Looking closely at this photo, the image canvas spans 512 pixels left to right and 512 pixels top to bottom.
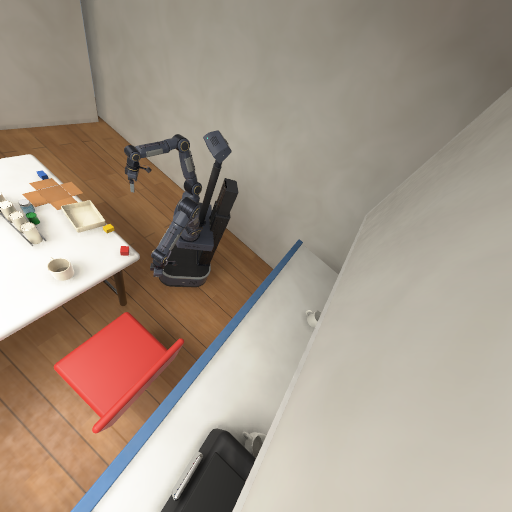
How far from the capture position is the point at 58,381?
1.43m

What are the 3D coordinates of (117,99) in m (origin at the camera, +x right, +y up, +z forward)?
(-1.799, 2.033, 2.697)

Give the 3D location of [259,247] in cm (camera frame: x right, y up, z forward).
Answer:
(4.6, 11.2, 273.2)

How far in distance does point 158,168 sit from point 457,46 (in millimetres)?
3108

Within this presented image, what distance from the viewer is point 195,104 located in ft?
7.01

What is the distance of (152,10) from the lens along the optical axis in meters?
1.88

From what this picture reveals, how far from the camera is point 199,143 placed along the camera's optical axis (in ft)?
7.77

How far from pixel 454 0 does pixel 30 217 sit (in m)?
2.53

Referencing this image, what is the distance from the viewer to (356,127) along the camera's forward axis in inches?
60.44

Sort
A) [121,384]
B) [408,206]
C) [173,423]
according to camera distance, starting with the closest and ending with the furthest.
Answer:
1. [408,206]
2. [173,423]
3. [121,384]

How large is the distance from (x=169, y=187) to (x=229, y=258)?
1.32 m

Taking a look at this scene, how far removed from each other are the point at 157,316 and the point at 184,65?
238.8cm

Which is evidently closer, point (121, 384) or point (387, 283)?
point (387, 283)

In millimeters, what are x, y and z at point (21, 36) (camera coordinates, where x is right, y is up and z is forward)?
(-2251, 2107, 1992)

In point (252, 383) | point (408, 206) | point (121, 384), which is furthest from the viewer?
point (121, 384)

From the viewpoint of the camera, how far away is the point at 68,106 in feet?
8.62

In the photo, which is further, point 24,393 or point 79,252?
point 24,393

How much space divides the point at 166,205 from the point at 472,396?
114.98 inches

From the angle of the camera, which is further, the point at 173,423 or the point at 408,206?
the point at 173,423

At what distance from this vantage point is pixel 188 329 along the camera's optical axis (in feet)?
6.41

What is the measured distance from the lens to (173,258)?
2.02m

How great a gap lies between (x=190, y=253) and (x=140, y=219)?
2.692ft

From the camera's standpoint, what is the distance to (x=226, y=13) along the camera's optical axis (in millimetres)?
1593
